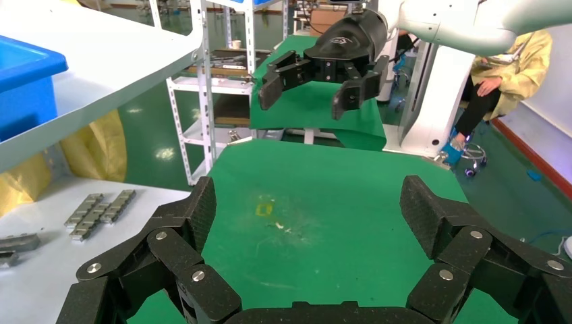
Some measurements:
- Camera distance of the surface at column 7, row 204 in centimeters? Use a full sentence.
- Measured from the camera, the surface at column 7, row 204 is 68.1 centimetres away.
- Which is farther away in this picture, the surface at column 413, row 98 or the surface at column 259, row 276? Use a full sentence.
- Of the surface at column 413, row 98 and the surface at column 259, row 276, the one farther from the camera is the surface at column 413, row 98.
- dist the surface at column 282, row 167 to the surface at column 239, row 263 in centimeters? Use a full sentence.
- The distance of the surface at column 282, row 167 from the surface at column 239, row 263 is about 28.3 centimetres.
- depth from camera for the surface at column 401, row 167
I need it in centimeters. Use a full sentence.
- The surface at column 401, row 167 has a depth from the camera of 73.0 centimetres.
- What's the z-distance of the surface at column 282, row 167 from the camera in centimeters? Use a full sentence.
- The surface at column 282, row 167 lies at roughly 70.1 centimetres from the camera.
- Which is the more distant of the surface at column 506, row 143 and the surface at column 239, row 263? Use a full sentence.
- From the camera's viewpoint, the farther of the surface at column 506, row 143 and the surface at column 239, row 263 is the surface at column 506, row 143.
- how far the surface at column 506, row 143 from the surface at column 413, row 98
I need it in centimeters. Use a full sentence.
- Taking depth into account, the surface at column 506, row 143 and the surface at column 413, row 98 are 141.6 centimetres apart.
